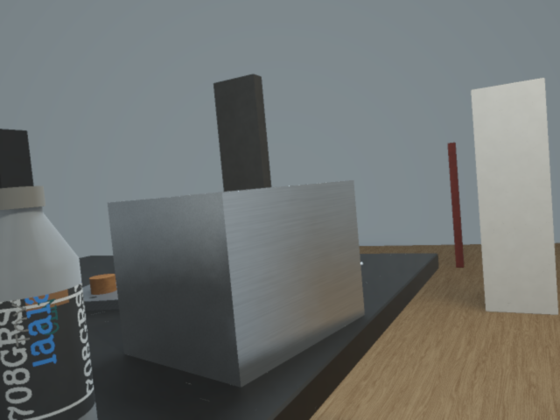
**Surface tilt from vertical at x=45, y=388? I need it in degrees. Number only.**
0

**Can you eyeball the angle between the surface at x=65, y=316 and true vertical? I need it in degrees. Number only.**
0

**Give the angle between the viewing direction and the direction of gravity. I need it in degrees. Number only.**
87

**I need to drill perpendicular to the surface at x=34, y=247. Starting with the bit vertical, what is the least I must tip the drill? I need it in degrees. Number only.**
61

